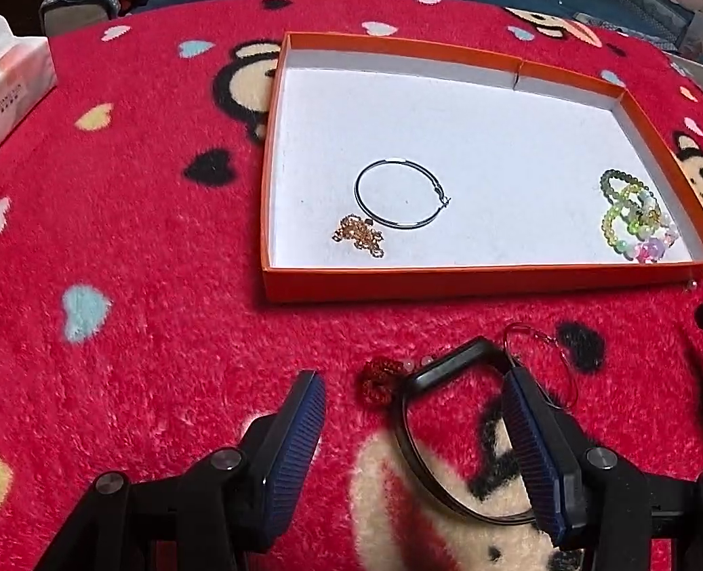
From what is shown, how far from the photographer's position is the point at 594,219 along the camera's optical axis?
235 mm

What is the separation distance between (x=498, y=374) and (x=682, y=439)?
0.12 metres

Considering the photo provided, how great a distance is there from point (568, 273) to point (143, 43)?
38.3 cm

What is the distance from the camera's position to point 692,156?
0.965 feet

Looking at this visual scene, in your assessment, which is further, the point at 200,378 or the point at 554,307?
the point at 554,307

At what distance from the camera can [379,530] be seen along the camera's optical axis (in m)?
0.14

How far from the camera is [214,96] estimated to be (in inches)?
10.21

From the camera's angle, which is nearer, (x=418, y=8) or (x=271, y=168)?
(x=271, y=168)

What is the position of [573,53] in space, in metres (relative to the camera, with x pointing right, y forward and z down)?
(0.237, 0.359, -0.258)

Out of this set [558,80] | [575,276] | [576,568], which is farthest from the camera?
[558,80]

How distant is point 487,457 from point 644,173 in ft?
0.88

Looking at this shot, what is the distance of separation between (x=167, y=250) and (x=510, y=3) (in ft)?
5.17

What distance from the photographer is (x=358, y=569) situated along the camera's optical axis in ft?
0.45

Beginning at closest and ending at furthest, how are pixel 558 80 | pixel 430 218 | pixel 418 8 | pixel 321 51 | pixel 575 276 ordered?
1. pixel 575 276
2. pixel 430 218
3. pixel 321 51
4. pixel 558 80
5. pixel 418 8

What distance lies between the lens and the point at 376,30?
1.057 ft

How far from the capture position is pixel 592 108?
0.993 ft

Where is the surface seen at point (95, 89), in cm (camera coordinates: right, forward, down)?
(-21.3, 26.2, -15.1)

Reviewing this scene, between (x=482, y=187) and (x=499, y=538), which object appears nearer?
(x=499, y=538)

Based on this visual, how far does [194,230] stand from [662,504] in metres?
0.22

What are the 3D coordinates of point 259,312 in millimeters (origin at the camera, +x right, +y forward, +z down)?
(-42, 187, 12)

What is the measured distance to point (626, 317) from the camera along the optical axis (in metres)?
0.21

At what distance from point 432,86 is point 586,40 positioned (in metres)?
0.29

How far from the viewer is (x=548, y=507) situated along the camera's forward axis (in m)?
0.07
